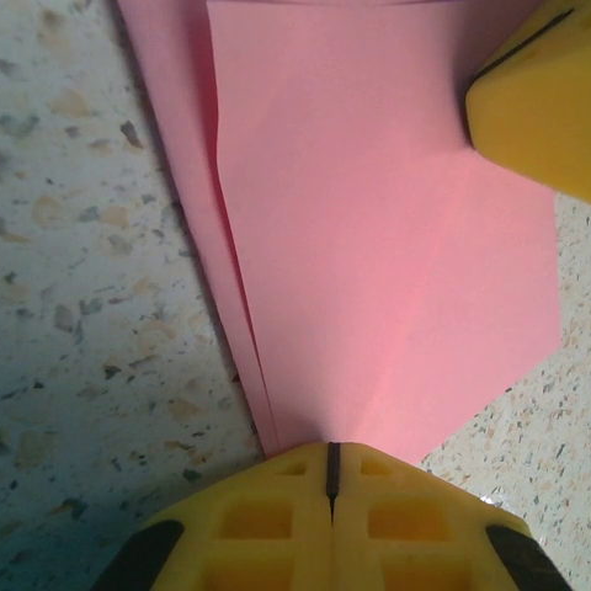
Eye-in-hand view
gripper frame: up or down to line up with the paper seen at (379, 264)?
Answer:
In the end effector's frame, the vertical direction toward the paper seen at (379, 264) is up.
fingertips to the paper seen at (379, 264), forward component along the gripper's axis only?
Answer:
The forward distance from the fingertips along the approach axis to the paper seen at (379, 264) is 20 mm.
